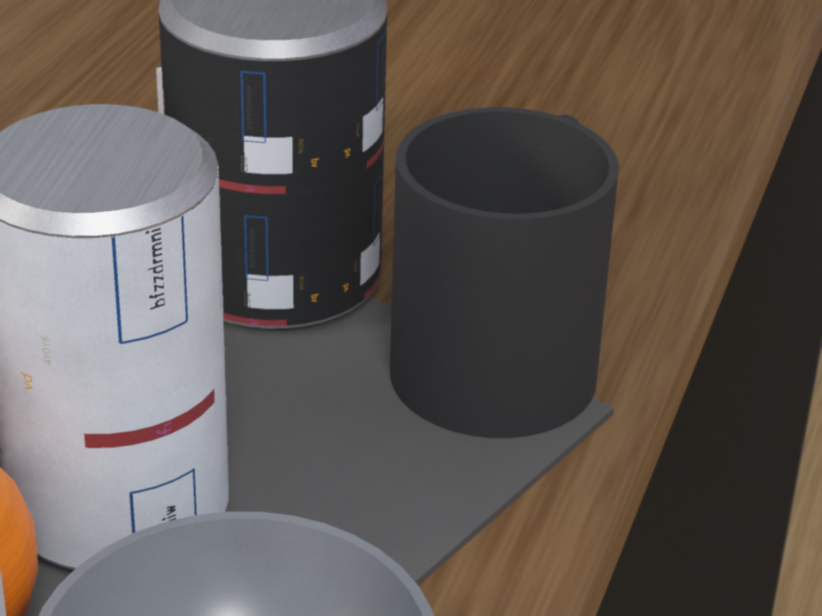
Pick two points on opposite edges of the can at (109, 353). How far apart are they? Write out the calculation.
True size: about 12.2 cm
Endpoints: (102, 105), (116, 541)
Apparent size = sqrt((116 - 102)^2 + (541 - 105)^2) = 436 px
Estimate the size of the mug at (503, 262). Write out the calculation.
True size: about 10.6 cm
Endpoints: (497, 437), (509, 107)
Apparent size = sqrt((509 - 497)^2 + (437 - 107)^2) = 330 px
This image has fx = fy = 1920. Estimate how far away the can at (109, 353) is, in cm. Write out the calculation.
Depth = focal length * true size / apparent size = 1920 * 12.2 / 436 = 53.7 cm
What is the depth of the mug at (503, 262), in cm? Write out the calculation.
Depth = focal length * true size / apparent size = 1920 * 10.6 / 330 = 61.7 cm
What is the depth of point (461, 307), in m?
0.586
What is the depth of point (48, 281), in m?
0.493
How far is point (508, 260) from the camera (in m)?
0.573
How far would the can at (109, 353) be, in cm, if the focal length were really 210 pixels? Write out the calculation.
Depth = focal length * true size / apparent size = 210 * 12.2 / 436 = 5.9 cm
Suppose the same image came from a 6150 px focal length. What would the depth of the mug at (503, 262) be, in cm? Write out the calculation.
Depth = focal length * true size / apparent size = 6150 * 10.6 / 330 = 197.5 cm
